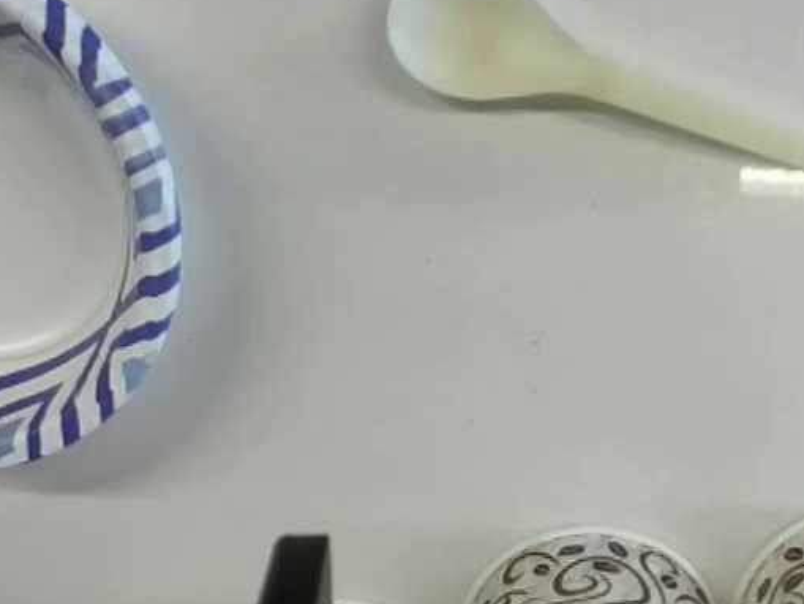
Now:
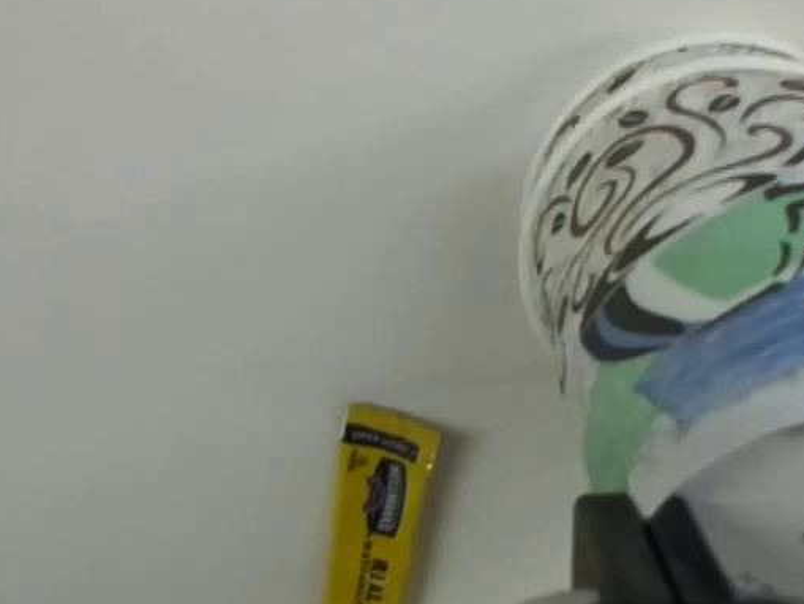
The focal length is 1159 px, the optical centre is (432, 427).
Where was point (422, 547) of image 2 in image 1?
out of view
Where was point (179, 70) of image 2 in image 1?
out of view
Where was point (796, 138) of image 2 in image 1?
out of view
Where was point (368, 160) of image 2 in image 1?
out of view
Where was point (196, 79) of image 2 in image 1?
out of view
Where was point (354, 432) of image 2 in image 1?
out of view
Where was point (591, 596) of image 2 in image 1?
on the gripper
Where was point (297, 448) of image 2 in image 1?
out of view
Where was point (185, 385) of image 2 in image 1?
out of view
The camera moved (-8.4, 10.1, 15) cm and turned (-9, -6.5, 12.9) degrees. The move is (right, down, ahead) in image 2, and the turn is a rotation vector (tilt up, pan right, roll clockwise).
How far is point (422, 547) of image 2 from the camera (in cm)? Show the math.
Same point in image 1: out of view, so can't triangulate
Depth by eye ≈ 34.6 cm
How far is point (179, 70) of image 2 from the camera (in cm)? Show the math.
Same point in image 1: out of view, so can't triangulate
Depth by eye ≈ 27.6 cm
